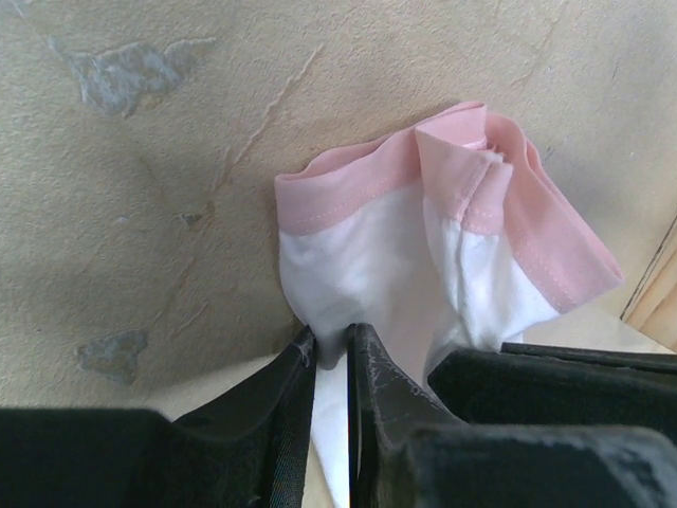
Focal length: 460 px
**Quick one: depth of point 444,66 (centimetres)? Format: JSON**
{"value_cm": 13.2}

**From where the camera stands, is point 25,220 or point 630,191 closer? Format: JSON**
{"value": "point 25,220"}

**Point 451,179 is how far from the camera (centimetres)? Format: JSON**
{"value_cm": 12.4}

